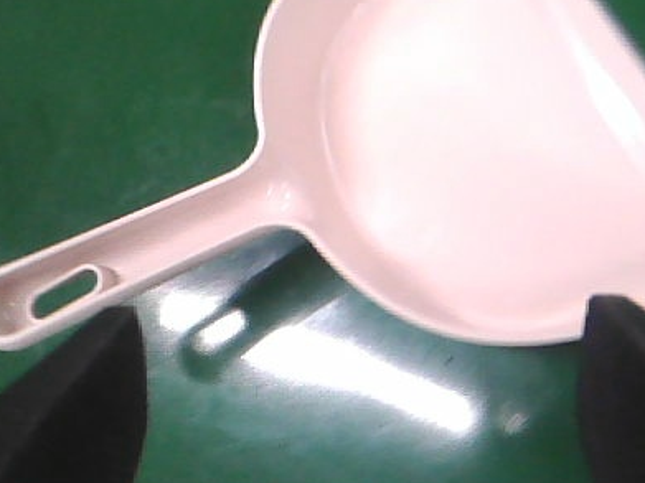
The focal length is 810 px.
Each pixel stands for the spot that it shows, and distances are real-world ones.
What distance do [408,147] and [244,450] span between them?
15.4cm

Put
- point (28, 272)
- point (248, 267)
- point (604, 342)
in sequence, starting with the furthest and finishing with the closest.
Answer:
1. point (248, 267)
2. point (28, 272)
3. point (604, 342)

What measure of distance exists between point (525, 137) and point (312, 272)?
0.381 ft

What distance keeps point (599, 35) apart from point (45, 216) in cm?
29.1

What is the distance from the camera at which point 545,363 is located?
345mm

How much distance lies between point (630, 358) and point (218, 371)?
0.302m

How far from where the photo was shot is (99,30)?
1.462ft

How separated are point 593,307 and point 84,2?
15.86 inches

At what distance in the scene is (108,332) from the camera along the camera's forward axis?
113 mm

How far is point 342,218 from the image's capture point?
14.02 inches

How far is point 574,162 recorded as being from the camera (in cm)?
35.2

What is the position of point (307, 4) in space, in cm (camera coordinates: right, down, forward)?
(-0.7, -10.8, 36.1)

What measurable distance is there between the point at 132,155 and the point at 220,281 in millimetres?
85

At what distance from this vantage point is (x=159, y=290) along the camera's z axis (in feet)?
1.325

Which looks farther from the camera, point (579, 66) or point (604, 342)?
point (579, 66)

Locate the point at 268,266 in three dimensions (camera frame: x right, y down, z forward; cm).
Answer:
(-2.6, 1.1, 39.0)

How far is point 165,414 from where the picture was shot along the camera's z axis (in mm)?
392

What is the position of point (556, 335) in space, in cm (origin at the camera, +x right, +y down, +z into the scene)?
(9.6, 3.8, 33.6)

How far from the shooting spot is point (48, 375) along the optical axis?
103 millimetres

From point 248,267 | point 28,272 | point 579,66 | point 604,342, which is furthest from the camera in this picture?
point 248,267

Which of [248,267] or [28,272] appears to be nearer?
[28,272]

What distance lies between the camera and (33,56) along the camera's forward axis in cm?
45.5
